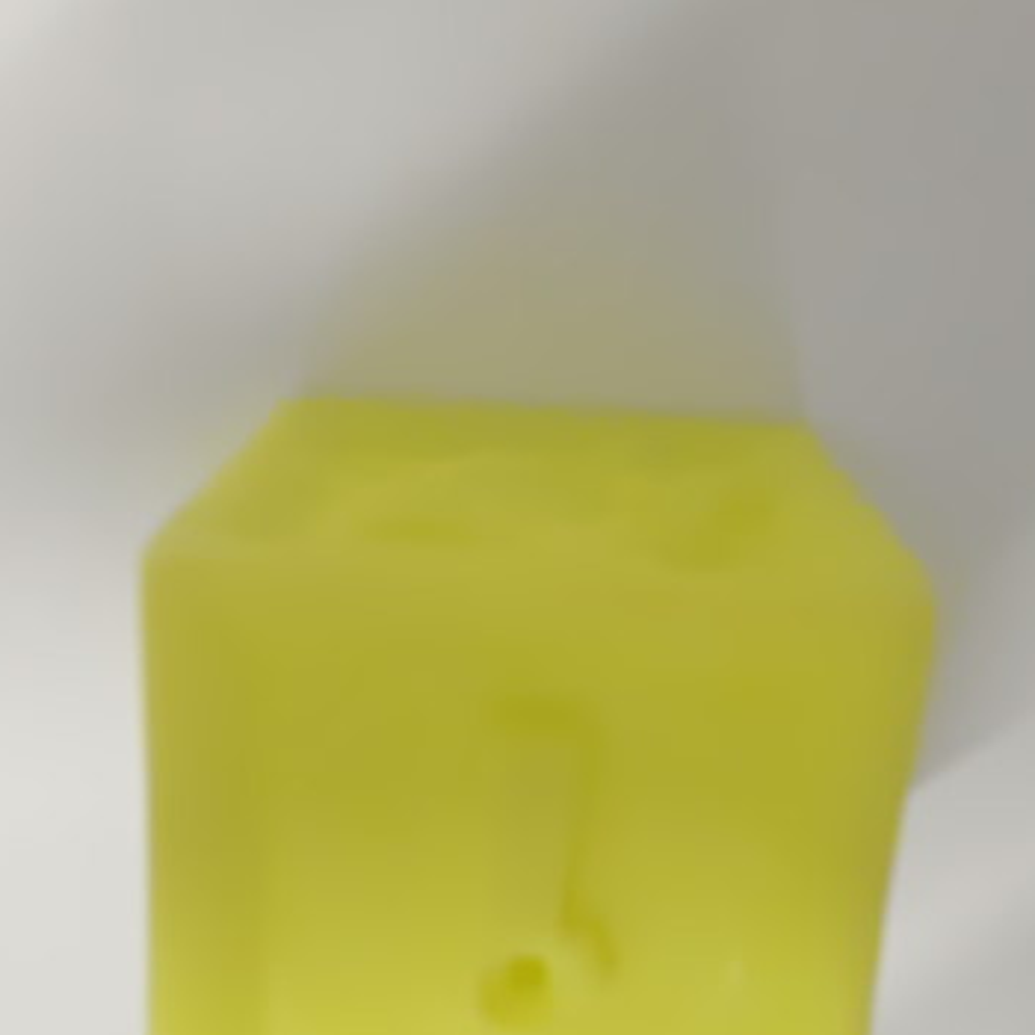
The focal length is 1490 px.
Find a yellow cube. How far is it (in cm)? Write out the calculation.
Pixel: (536, 696)
Opposite edges: (150, 797), (891, 841)
Apparent span = √((891 − 150)² + (841 − 797)²) = 742 px
Real span ≈ 5.3 cm
Distance from the camera = focal length × real span / apparent span = 1490 × 5.3 / 742 = 10.6 cm
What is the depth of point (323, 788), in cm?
10.6
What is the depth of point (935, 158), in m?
0.146
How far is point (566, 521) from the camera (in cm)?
11.6
